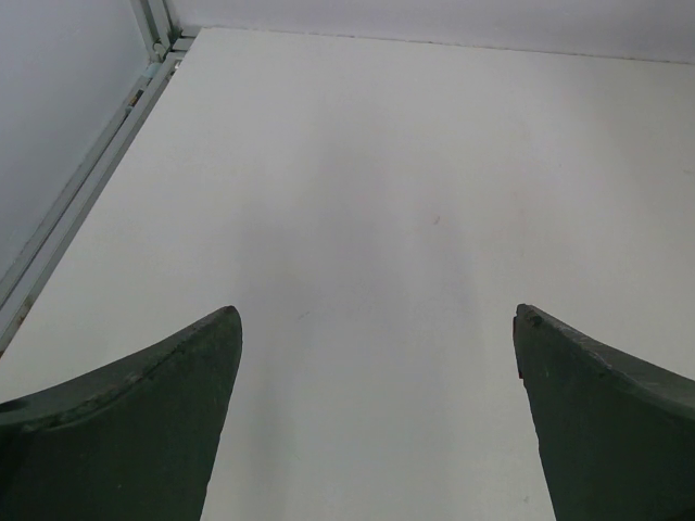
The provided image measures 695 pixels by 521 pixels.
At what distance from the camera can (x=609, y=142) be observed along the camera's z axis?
0.381 m

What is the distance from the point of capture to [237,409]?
0.248 m

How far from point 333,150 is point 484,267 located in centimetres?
15.6

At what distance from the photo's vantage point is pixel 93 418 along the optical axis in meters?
0.073

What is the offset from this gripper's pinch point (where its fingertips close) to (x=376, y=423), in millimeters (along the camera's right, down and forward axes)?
(6, 66, 92)

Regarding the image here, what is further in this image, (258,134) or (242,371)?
(258,134)

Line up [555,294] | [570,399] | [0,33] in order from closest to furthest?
[570,399], [555,294], [0,33]

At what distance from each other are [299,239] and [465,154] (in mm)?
155

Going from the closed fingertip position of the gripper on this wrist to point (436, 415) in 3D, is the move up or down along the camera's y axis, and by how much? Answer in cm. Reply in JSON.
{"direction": "down", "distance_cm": 6.3}

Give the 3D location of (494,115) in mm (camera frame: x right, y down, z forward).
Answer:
(131, -128, 404)

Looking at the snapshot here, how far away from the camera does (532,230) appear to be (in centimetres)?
32.2

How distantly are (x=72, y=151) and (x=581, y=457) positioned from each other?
426 mm

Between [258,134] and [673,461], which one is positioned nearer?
[673,461]

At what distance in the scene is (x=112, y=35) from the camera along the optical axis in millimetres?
433

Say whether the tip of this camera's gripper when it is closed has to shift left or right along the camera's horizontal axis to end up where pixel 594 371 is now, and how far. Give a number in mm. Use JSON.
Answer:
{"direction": "right", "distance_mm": 41}

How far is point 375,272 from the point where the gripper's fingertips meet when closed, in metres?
0.152

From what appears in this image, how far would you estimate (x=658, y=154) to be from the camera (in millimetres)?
372

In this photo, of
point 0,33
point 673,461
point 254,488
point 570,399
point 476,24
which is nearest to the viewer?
point 673,461

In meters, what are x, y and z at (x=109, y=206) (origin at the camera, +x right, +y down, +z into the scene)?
(-0.167, -0.038, 0.339)

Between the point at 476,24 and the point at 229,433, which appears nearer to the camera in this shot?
the point at 229,433

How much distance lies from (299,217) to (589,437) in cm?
26.0

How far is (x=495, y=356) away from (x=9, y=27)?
381mm

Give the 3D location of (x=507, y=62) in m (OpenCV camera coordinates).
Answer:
(0.161, -0.200, 0.458)

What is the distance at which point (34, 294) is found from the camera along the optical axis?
1.035ft

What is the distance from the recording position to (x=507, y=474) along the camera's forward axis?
0.734 feet

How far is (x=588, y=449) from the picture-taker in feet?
0.310

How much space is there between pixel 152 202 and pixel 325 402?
0.195m
